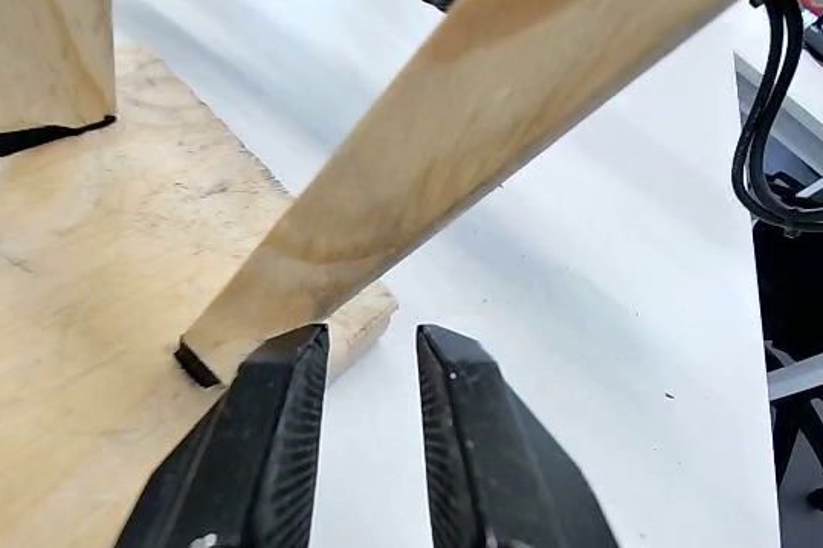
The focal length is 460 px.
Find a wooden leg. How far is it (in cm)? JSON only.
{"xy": [571, 8], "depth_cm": 5.9}
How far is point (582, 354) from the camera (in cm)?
22.3
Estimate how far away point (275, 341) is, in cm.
8.3
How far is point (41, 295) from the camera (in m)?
0.12
